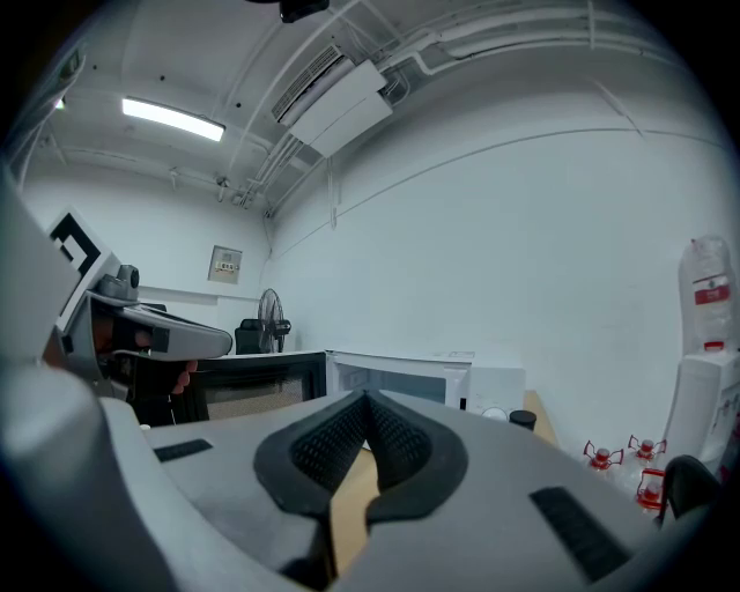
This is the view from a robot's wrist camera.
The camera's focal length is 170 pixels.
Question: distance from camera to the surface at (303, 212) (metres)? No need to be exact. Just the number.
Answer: 2.05

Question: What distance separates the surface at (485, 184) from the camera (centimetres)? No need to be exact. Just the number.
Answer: 78

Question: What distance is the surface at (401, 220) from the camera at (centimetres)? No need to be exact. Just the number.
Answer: 112

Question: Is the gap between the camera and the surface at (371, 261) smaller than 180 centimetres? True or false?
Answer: true

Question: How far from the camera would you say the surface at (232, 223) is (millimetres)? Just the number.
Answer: 2221

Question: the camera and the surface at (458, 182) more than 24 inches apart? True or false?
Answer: true

